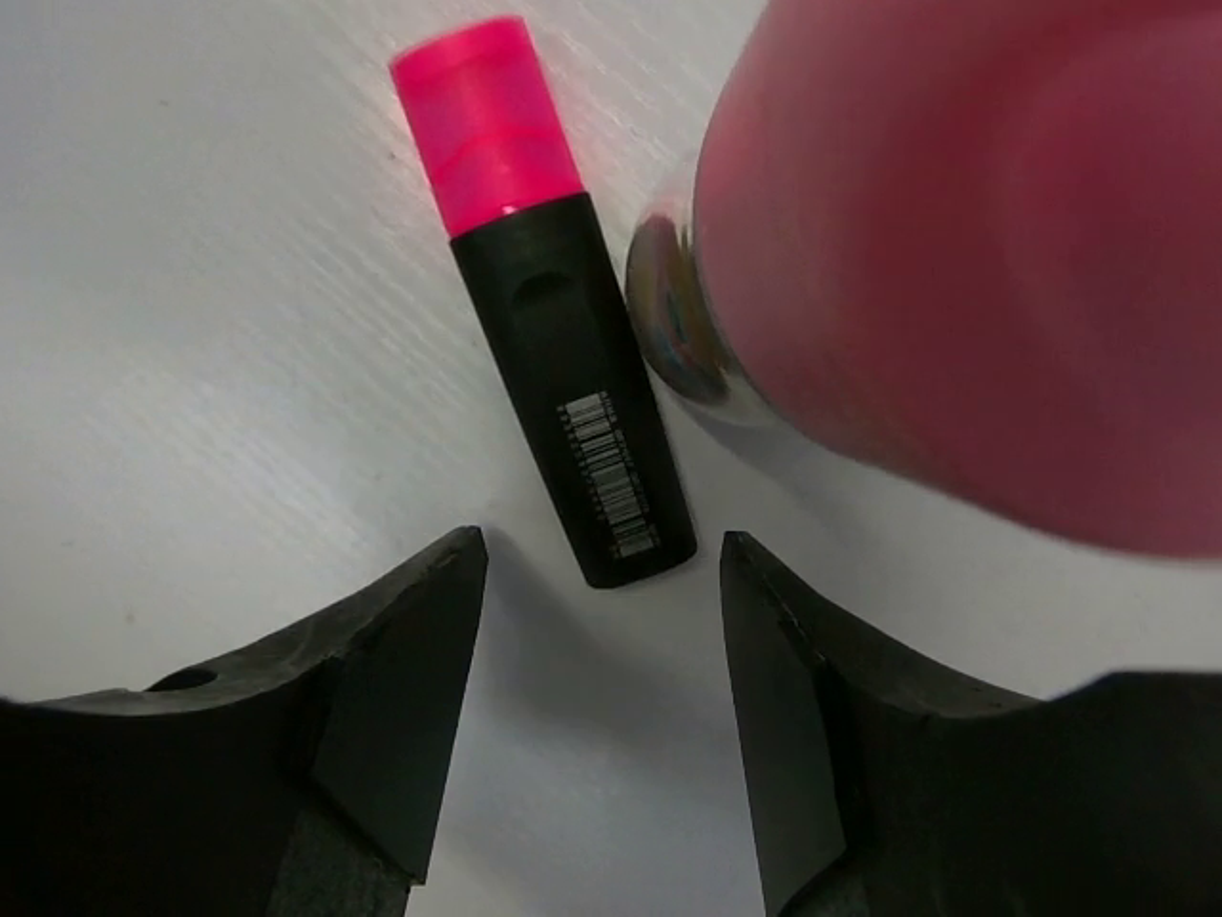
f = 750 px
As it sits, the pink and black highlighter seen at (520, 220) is 17 mm tall.
